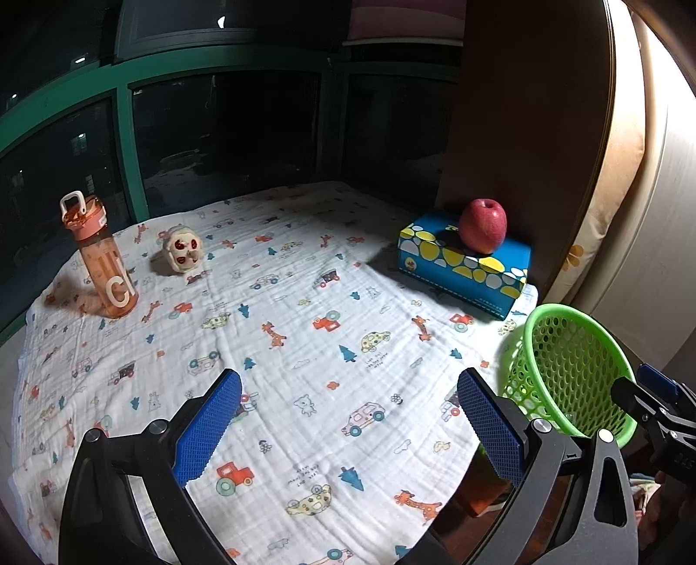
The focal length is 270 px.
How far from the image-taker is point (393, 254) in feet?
1.752

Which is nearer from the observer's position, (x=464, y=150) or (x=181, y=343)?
(x=181, y=343)

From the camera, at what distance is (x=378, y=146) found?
0.729 m

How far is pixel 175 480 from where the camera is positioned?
1.76 inches

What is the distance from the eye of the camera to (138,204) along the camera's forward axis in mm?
462

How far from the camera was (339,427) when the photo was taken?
0.874ft

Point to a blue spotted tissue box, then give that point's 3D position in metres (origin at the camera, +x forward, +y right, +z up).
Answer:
(463, 265), at (0.389, 0.181, 0.047)

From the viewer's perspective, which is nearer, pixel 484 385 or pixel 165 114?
pixel 484 385

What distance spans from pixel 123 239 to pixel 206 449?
25.31 inches

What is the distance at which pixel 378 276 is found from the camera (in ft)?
1.562

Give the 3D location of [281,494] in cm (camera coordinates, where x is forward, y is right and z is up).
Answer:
(20.2, -6.4, -19.4)

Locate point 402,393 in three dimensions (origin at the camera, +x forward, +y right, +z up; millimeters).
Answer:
(301, 66, -116)

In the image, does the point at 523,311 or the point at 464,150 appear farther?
the point at 464,150

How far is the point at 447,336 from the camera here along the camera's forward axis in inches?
14.48

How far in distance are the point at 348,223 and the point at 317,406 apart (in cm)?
46.3

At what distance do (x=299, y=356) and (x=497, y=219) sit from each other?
34.8 centimetres

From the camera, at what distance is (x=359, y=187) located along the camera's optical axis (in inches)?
32.96

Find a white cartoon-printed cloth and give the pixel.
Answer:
[304, 347]

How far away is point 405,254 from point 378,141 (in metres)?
0.476

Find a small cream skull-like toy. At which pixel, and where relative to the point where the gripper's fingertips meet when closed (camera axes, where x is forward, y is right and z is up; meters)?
[182, 254], offset (0.290, -0.300, 0.110)

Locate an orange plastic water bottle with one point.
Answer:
(102, 260)
